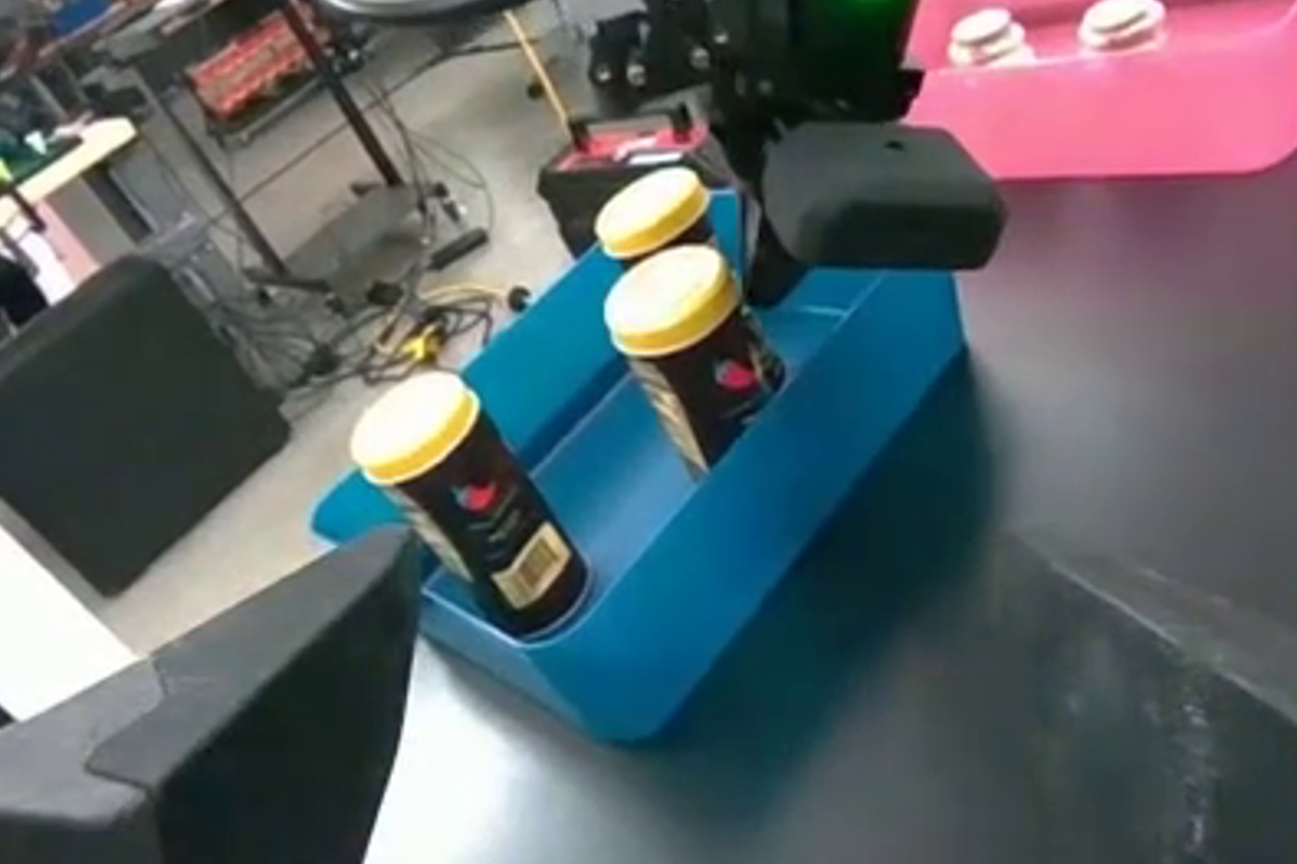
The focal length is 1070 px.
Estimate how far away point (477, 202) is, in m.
3.638
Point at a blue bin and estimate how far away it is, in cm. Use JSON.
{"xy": [687, 540], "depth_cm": 35.8}
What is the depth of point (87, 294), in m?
2.527
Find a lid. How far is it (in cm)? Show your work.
Location: (418, 418)
Opposite edges: (365, 473), (460, 378)
Apparent span = √((460 - 365)² + (473 - 378)²) = 134 px
True span ≈ 5.0 cm
Distance = focal length × true span / apparent span = 1070 × 5.0 / 134 = 39.9 cm
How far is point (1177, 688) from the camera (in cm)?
7.6
